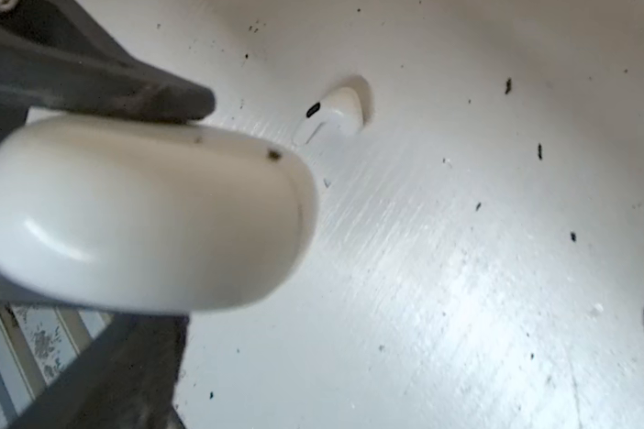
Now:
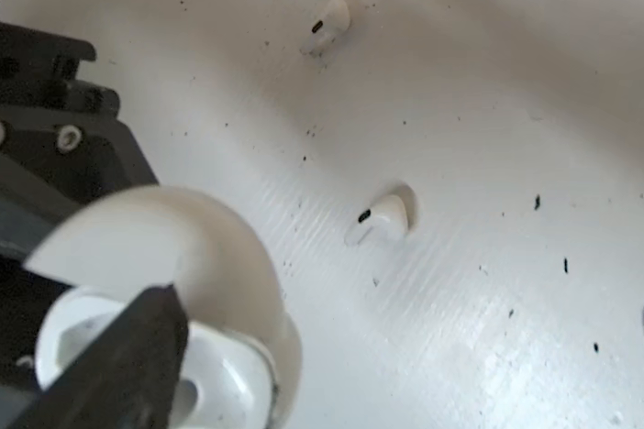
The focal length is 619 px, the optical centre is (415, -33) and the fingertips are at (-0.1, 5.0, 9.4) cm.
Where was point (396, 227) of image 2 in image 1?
[350, 122]
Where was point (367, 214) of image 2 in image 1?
[316, 108]
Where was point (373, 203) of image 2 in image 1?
[323, 97]
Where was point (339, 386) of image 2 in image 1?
[287, 296]
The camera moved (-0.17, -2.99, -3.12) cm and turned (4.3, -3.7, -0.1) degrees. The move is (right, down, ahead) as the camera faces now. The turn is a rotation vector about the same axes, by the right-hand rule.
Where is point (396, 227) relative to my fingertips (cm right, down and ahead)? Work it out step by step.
Same point in image 1: (350, 122)
Lens distortion: small, but non-square pixels can throw off triangulation
Depth by eye ~ 24.7 cm
Right of the camera ~ -0.8 cm
Down from the camera ~ 9.8 cm
Offset = (right, down, depth) - fingertips = (-0.8, 9.8, 24.7) - (-0.1, 5.0, 9.4) = (-0.7, 4.8, 15.3) cm
Is that point where the fingertips would close? no
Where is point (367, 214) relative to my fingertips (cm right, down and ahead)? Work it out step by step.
Same point in image 1: (316, 108)
Lens distortion: small, but non-square pixels can throw off triangulation
Depth by eye ~ 25.1 cm
Right of the camera ~ -2.0 cm
Down from the camera ~ 9.4 cm
Offset = (right, down, depth) - fingertips = (-2.0, 9.4, 25.1) - (-0.1, 5.0, 9.4) = (-1.9, 4.4, 15.7) cm
Is that point where the fingertips would close? no
